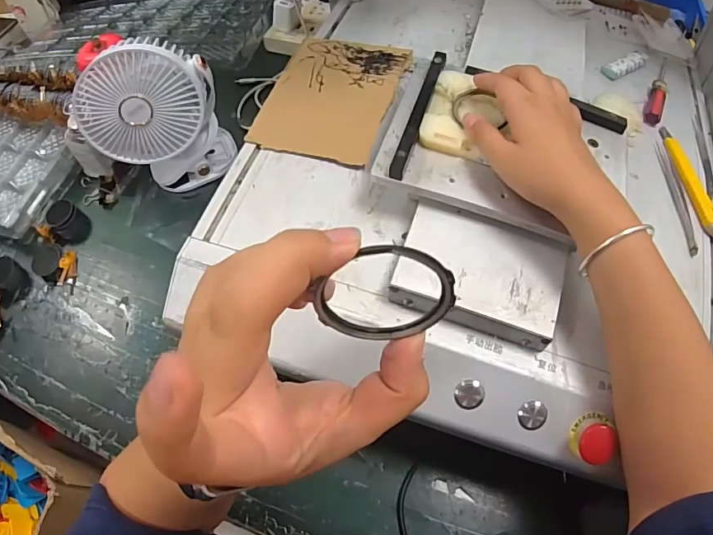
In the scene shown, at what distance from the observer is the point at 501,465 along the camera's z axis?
44.9 centimetres

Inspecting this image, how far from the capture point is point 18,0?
694 mm

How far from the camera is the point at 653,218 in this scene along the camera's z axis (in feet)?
1.328

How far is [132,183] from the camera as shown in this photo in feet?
1.959

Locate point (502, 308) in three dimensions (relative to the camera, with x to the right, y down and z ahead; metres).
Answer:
(0.101, 0.026, 0.341)

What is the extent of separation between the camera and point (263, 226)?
0.401 metres

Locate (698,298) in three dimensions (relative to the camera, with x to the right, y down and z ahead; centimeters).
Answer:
(29.9, 1.7, 36.8)

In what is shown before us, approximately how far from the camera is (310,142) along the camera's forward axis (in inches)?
17.20

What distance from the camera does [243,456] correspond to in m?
0.132

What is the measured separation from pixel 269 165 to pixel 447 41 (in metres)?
0.252

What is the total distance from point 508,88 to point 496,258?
0.127 metres

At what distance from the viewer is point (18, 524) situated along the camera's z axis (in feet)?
1.667

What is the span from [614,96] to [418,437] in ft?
1.343

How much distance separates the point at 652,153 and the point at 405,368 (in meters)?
0.412

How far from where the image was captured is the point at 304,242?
0.465 feet

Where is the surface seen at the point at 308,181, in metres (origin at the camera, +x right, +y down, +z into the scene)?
(-0.039, -0.072, 0.420)
